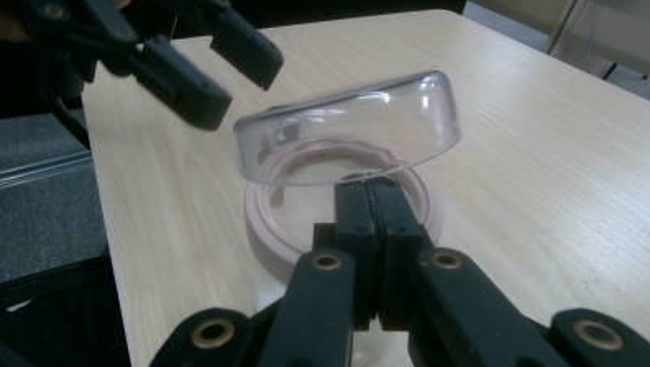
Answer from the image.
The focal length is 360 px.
### In this photo, does pixel (46,294) lie less than 30 inches from the point the shot was taken from? Answer yes or no.
Yes.

### Seen from the camera, which is farther off, pixel (89,249) or pixel (43,351)?
Pixel (89,249).

### Looking at this photo, is pixel (286,81) or pixel (342,2) farther from where the picture was taken?
Pixel (342,2).

